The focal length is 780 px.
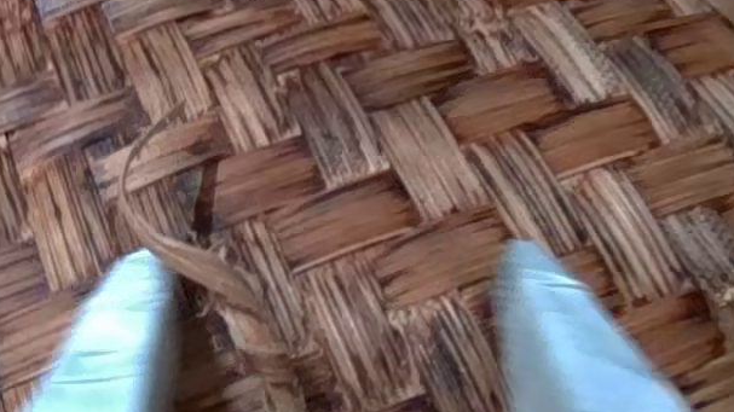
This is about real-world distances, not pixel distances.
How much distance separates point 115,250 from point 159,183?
1.6cm

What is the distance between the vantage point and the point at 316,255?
0.137m

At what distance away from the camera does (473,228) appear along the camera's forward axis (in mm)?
142

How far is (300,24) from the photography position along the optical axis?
0.534 feet

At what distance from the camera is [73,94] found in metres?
0.152

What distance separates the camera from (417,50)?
16.1 centimetres

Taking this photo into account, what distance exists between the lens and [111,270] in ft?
0.432

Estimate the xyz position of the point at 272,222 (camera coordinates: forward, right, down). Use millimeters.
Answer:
(139, -17, 3)

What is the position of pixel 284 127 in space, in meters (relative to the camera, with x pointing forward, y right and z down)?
(0.150, -0.016, -0.015)

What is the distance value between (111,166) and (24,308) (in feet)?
0.104

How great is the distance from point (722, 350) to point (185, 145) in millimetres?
101

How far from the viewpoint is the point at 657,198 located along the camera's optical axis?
5.93 inches

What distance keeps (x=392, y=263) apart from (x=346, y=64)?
0.145ft

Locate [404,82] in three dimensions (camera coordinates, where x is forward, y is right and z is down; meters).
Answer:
(0.157, 0.006, -0.024)

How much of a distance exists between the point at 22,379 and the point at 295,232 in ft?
0.175

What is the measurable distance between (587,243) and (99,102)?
96 mm

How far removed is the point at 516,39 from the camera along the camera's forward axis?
16.6cm

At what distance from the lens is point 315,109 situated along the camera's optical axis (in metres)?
0.152
